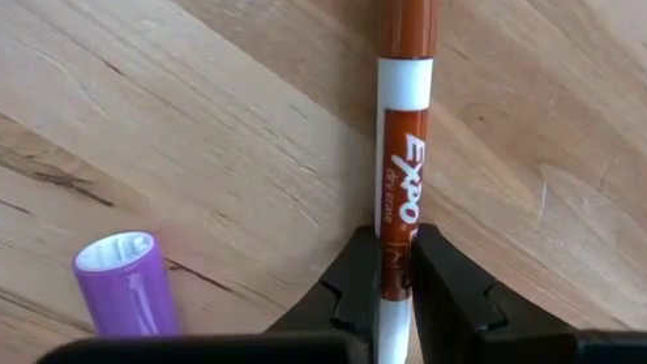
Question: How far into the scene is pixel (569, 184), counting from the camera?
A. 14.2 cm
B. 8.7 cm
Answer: B.

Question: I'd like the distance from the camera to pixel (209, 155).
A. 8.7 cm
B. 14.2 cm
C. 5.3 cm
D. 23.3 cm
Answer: A.

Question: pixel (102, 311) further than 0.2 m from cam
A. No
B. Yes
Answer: A.

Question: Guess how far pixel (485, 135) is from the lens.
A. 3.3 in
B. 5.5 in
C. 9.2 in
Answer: A.

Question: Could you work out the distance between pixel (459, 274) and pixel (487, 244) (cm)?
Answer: 2.3 cm

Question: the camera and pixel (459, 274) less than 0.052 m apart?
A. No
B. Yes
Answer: A.

